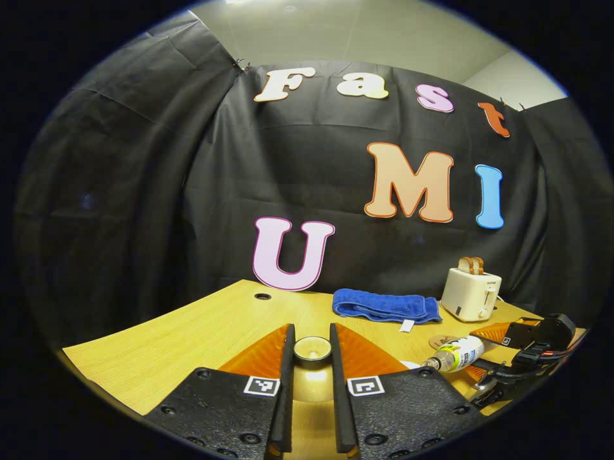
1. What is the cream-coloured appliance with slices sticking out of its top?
A toaster
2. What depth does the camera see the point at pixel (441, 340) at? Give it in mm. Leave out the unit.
359
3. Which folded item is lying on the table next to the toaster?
A blue towel
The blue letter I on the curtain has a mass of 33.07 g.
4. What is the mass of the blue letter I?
33.07 g
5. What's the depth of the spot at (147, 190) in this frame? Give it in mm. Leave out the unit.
566
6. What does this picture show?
A gripper with orange and black fingers reaches over a light wooden table holding a few household objects, with large colourful letters on a black curtain behind it.
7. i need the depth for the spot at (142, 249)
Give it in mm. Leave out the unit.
538
